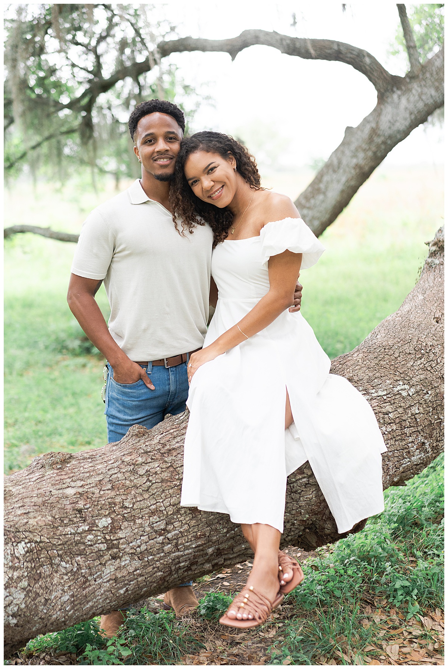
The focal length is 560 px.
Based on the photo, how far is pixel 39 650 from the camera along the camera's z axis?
2.57 meters

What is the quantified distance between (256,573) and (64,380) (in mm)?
5582

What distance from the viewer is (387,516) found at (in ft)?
11.8

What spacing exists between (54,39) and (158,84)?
2822 millimetres

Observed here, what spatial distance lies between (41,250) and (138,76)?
460 inches

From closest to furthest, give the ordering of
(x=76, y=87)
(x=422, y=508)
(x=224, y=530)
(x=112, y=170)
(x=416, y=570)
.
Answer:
(x=224, y=530)
(x=416, y=570)
(x=422, y=508)
(x=76, y=87)
(x=112, y=170)

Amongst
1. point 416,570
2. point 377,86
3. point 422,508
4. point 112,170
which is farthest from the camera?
point 112,170

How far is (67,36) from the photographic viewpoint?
5.65 metres

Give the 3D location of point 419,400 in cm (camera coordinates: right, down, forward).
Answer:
(107, 36, 304)

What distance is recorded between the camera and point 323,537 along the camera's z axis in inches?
104

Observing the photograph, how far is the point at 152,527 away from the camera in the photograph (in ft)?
7.72

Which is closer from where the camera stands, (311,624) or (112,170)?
(311,624)

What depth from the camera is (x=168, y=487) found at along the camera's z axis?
2455 millimetres

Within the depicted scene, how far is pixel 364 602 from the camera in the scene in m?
2.88

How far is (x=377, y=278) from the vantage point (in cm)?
1194

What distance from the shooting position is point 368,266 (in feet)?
43.8

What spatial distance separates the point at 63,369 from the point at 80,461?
5.42 metres

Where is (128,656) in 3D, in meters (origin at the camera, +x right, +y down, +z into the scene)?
(-0.43, 1.45, 2.50)

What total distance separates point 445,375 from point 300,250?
1337mm

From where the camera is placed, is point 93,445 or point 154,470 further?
point 93,445

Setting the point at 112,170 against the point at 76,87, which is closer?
the point at 76,87

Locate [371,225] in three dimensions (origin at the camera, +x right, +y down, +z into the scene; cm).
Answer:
(432, -318, 1625)

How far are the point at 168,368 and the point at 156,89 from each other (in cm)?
481
